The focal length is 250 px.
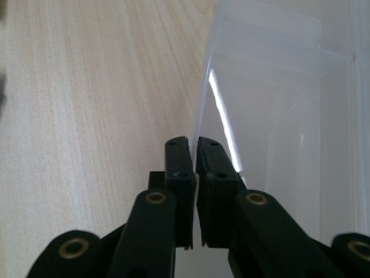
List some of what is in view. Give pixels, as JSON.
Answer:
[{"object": "clear box", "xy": [279, 116]}]

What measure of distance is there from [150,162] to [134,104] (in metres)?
0.03

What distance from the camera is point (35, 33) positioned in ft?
0.45

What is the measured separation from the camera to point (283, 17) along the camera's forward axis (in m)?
0.17

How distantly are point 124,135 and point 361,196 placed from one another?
134 mm

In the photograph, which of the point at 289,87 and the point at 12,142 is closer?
the point at 12,142

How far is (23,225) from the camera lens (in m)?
0.11

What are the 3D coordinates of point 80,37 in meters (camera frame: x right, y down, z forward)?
(-0.061, -0.059, 0.141)

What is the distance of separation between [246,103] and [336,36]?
88 mm

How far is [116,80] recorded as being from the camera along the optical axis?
13.8 centimetres

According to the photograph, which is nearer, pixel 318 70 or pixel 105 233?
pixel 105 233

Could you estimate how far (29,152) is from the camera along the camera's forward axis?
4.68 inches

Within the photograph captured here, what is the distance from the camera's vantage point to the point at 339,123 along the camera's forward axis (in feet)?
0.53

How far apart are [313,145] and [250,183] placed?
0.164 feet

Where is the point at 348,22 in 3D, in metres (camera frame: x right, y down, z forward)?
(0.113, -0.081, 0.183)

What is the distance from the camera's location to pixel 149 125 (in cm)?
13.5

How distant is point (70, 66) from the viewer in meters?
0.14
